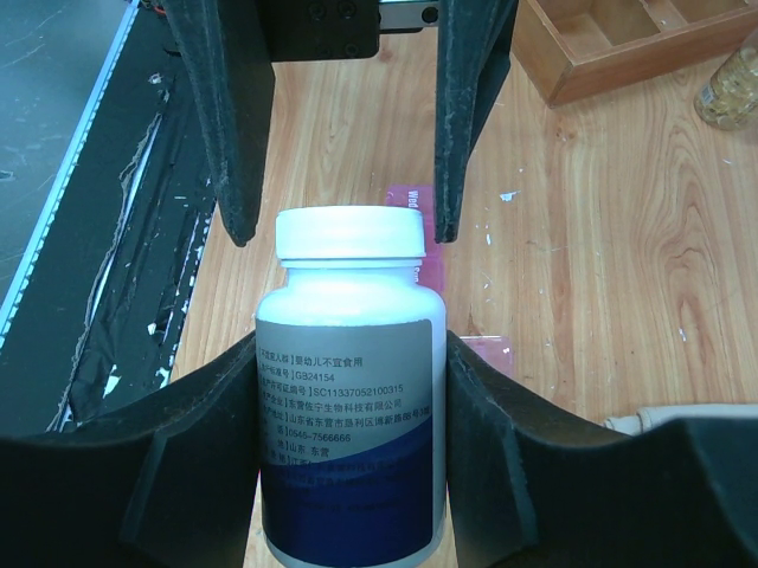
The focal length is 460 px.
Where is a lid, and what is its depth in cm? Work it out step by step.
Location: (353, 231)
Edge pixels: (276, 233), (423, 231)
Span in pixels = √((423 - 276)² + (233 - 231)²) = 147 px
Physical span ≈ 3.6 cm
Distance from the camera = focal length · physical span / span in pixels = 460 · 3.6 / 147 = 11.3 cm
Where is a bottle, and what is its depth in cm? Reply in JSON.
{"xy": [351, 336], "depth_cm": 9.9}
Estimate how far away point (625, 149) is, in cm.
38.2
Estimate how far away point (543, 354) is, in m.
0.32
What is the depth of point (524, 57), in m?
0.41
